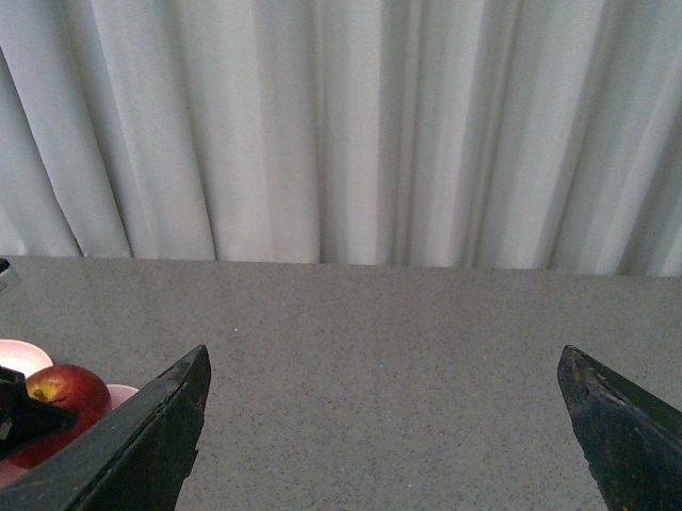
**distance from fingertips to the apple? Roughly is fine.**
About 33cm

